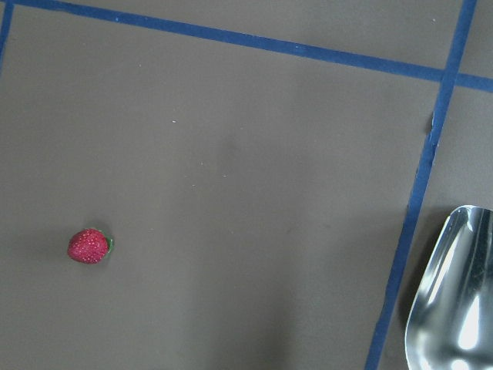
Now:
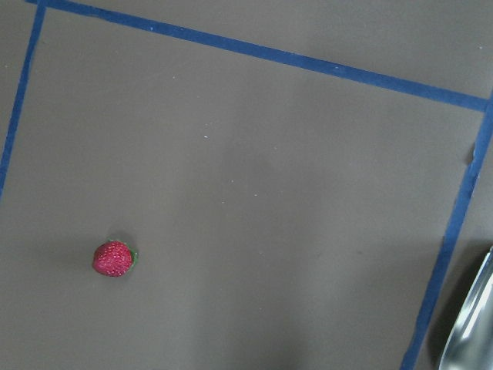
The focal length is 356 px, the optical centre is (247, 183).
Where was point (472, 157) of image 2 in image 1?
[431, 126]
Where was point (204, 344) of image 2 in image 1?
[183, 325]
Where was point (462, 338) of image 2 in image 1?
[428, 304]
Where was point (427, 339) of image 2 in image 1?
[397, 307]
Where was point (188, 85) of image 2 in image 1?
[154, 72]
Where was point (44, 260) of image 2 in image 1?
[23, 252]
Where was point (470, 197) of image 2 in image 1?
[431, 166]
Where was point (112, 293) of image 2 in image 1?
[91, 280]
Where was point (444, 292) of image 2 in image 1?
[411, 260]
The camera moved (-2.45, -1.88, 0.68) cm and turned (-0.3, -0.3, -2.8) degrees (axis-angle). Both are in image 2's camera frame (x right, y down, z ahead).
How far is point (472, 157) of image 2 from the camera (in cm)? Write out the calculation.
Same point in image 1: (431, 126)
Lens distortion: small
Without the rotation = (431, 126) rotated by (0.3, 0.3, 2.8) degrees = (436, 133)
Disparity in x = 436 - 472 = -36 px
Pixels from centre = 436 - 247 = 189 px
Depth = (focal length * move right - pixels from centre * move ahead) / disparity = (356 * (-2.45) - 189 * 0.68) / (-36) = (-872.2 - 128.52) / (-36) = -1000.72 / (-36) = 27.8 cm
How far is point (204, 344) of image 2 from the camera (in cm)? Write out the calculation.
Same point in image 1: (183, 325)
Lens distortion: small
Without the rotation = (183, 325) rotated by (0.3, 0.3, 2.8) degrees = (178, 319)
Disparity in x = 178 - 204 = -26 px
Pixels from centre = 178 - 247 = -69 px
Depth = (focal length * move right - pixels from centre * move ahead) / disparity = (356 * (-2.45) - (-69) * 0.68) / (-26) = (-872.2 - (-46.92)) / (-26) = -825.28 / (-26) = 31.7 cm
